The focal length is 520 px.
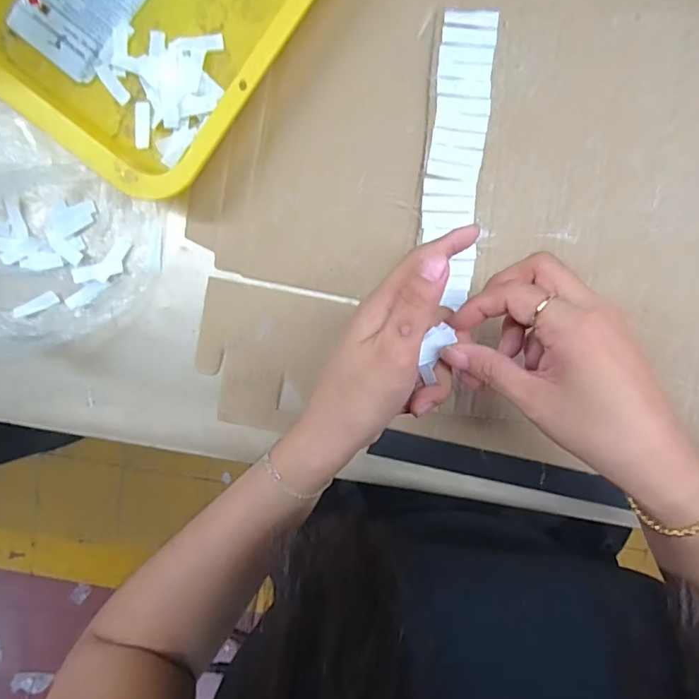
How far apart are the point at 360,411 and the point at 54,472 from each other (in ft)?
3.98

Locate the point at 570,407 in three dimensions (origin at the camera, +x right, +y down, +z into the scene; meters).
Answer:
(0.108, 0.028, 0.247)

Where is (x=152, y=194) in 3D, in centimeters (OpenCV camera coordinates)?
(-13.0, -10.3, 34.9)

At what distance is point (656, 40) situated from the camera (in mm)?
335

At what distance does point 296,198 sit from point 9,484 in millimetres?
1238

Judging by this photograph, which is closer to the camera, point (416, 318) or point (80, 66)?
point (416, 318)

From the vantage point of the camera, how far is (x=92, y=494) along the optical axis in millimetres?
1231

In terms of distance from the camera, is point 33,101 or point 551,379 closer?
point 551,379

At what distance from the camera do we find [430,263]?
26.6 cm

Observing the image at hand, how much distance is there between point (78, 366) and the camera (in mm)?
417

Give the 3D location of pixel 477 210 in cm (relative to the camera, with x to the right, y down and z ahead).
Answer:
(9.1, -9.8, 36.1)

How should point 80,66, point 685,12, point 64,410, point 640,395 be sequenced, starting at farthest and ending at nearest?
point 64,410 > point 80,66 > point 685,12 > point 640,395

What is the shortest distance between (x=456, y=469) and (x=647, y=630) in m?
0.19

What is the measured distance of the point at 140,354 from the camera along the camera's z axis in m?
0.41

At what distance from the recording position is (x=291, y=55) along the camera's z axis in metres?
0.36

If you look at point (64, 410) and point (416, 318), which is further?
point (64, 410)

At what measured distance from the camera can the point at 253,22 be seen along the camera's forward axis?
1.188ft

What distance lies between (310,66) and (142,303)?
0.691 ft

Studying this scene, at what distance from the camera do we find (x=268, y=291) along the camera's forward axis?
38.8cm

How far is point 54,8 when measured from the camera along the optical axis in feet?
1.22

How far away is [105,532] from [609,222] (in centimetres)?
126.2

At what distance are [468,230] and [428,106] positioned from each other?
11.5cm

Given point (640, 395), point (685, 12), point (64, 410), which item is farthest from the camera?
point (64, 410)
